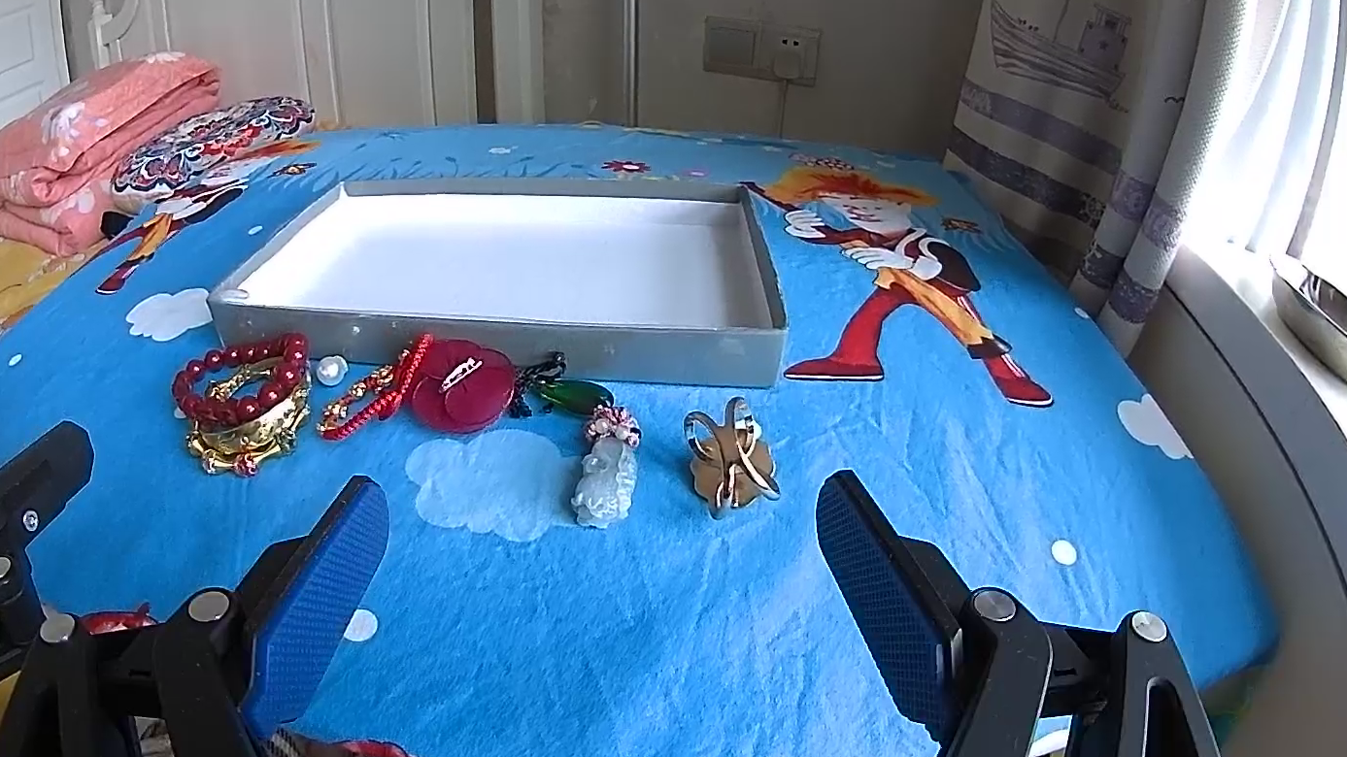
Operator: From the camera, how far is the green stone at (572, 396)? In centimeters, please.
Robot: 25.4
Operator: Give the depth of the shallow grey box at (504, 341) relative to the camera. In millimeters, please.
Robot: 257
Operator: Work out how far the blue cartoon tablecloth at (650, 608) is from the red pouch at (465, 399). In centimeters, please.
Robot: 10.9
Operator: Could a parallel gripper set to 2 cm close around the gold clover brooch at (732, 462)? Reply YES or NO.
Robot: NO
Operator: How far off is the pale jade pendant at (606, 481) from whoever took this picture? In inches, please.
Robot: 8.1
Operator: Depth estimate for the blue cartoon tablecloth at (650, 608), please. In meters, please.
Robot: 0.175
